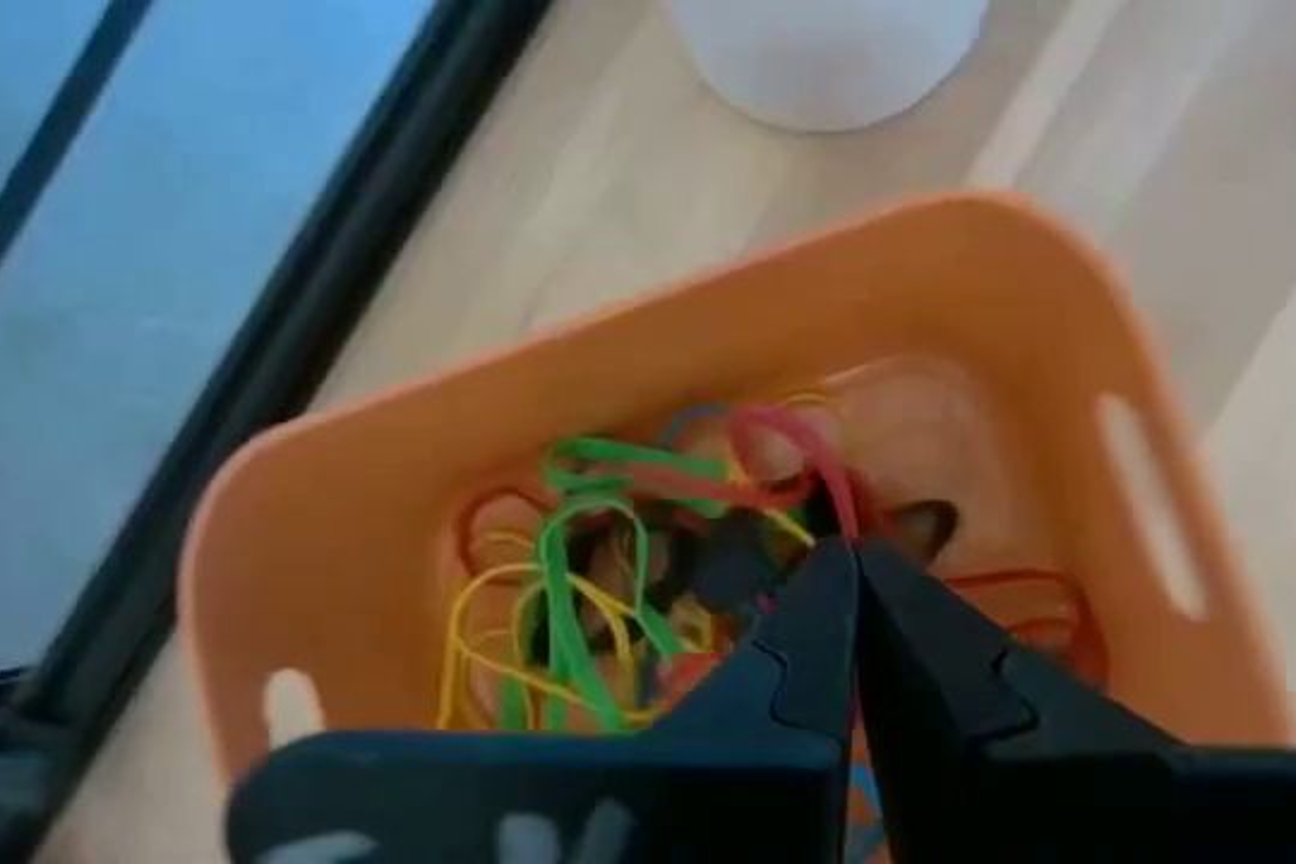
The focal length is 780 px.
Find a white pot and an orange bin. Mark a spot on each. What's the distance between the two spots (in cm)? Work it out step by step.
White pot: pixel (822, 63), depth: about 20.1 cm
Orange bin: pixel (944, 310), depth: about 19.3 cm
Offset in the image plane: about 7.2 cm
Depth offset = 20.1 - 19.3 = 0.8 cm
Straight-line distance = sqrt(offset in the image plane^2 + depth offset^2) = sqrt(7.2^2 + 0.8^2) = 7.2 cm
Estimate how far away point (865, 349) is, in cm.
21.5
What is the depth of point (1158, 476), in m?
0.150
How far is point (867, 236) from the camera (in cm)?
15.6
